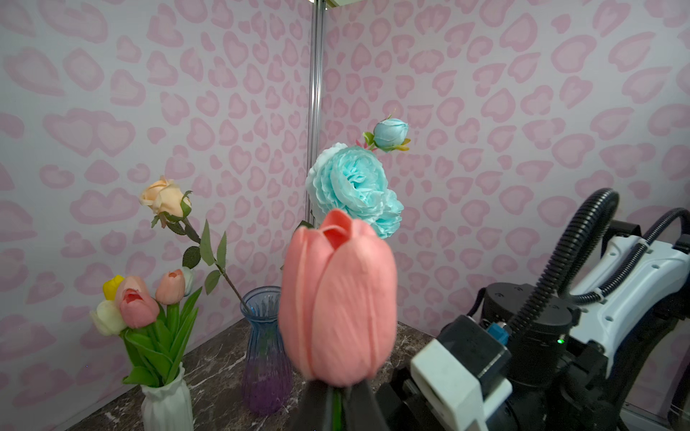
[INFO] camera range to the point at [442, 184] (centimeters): 71
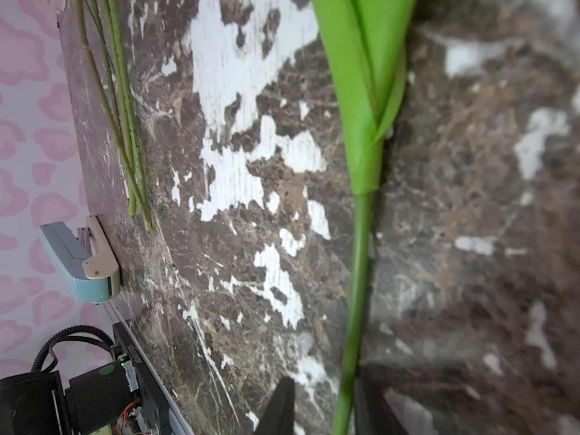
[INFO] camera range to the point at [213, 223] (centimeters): 16
